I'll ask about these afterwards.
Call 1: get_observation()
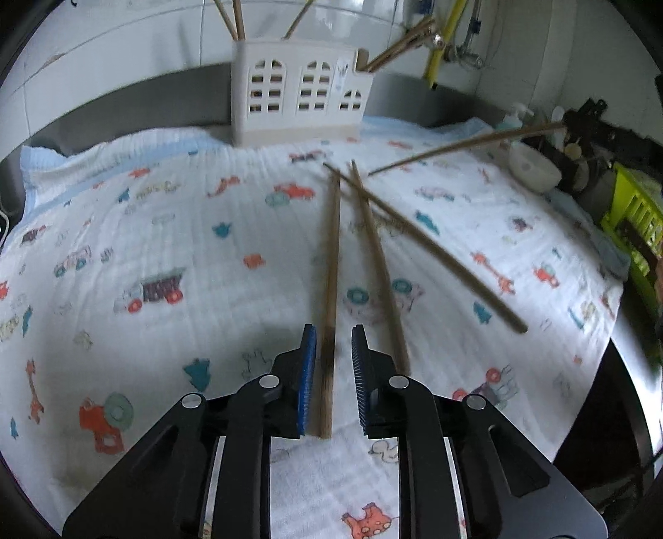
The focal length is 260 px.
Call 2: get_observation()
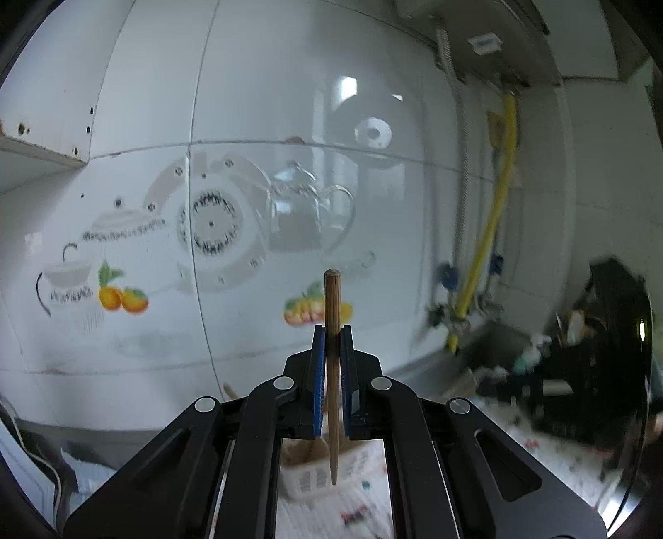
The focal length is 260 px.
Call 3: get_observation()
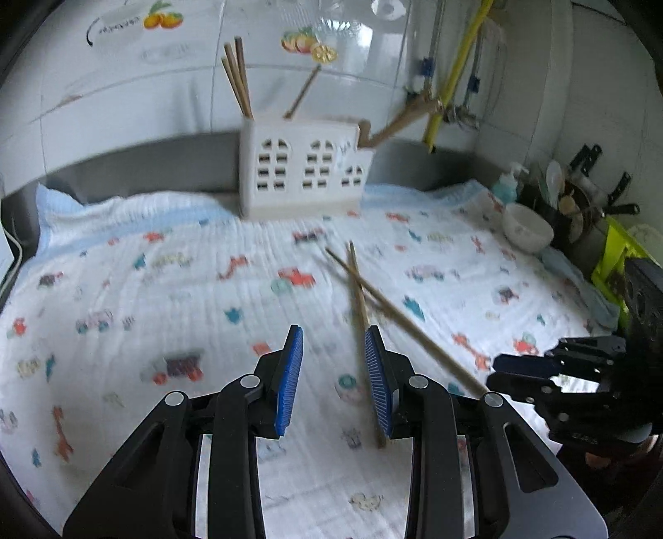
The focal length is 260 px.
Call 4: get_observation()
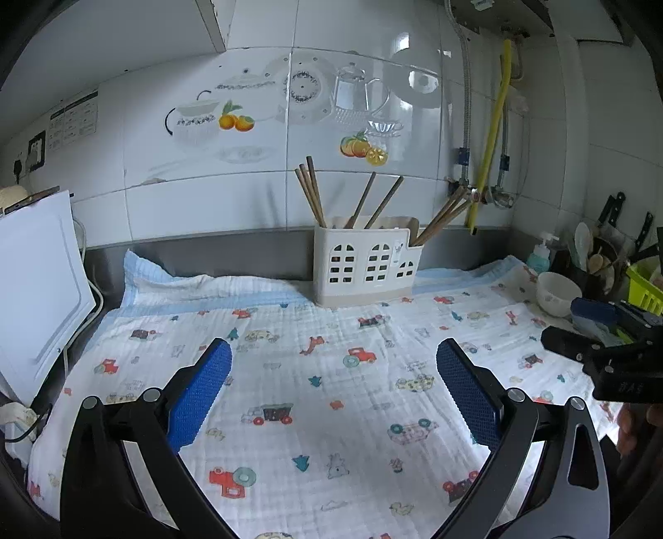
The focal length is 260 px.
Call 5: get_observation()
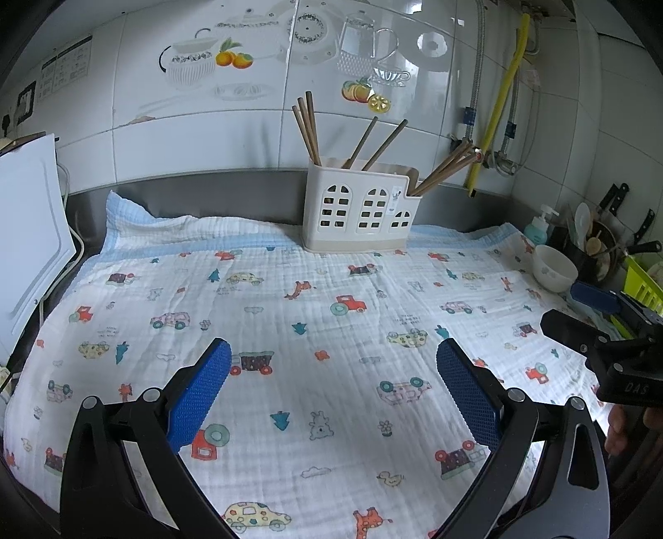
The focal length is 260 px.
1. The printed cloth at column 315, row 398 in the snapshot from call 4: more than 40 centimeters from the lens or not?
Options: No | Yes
No
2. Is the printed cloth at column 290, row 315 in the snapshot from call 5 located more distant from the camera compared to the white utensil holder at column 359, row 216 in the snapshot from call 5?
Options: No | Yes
No
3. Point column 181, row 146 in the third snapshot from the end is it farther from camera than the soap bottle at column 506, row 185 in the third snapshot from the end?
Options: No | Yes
No
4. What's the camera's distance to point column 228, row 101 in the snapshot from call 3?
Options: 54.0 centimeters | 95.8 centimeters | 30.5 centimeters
30.5 centimeters
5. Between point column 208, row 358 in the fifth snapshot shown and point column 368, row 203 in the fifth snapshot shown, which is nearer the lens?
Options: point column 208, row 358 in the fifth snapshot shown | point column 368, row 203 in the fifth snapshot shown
point column 208, row 358 in the fifth snapshot shown
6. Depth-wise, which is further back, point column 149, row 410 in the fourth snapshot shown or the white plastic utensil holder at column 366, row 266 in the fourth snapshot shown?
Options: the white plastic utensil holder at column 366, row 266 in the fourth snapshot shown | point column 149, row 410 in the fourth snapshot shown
the white plastic utensil holder at column 366, row 266 in the fourth snapshot shown
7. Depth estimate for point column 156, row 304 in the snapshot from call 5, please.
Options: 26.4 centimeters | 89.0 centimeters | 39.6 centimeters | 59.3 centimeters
26.4 centimeters
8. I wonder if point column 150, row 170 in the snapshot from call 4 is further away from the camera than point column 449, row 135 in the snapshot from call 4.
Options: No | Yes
No
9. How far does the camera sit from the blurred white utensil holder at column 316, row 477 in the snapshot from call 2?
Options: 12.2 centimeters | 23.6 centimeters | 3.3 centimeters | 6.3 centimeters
23.6 centimeters
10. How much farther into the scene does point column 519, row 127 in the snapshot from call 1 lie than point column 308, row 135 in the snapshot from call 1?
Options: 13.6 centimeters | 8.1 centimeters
8.1 centimeters
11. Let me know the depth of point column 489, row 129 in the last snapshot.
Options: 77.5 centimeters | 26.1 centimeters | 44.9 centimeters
44.9 centimeters
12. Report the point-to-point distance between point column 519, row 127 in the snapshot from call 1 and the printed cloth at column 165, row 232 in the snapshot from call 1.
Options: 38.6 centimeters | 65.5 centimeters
65.5 centimeters
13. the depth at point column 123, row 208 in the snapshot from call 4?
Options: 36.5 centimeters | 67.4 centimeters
36.5 centimeters
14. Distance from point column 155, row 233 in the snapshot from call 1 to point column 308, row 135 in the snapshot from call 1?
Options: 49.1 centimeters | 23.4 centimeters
23.4 centimeters
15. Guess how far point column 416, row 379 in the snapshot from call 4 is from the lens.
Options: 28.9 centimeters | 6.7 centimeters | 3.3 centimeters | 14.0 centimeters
28.9 centimeters
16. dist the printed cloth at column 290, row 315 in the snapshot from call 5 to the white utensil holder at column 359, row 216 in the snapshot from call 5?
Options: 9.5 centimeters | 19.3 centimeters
19.3 centimeters
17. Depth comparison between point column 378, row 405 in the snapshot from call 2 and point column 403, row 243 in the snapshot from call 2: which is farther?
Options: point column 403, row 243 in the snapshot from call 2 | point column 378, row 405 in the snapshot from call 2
point column 403, row 243 in the snapshot from call 2
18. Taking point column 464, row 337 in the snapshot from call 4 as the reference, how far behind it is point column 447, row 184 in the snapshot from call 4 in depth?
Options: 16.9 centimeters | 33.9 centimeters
16.9 centimeters
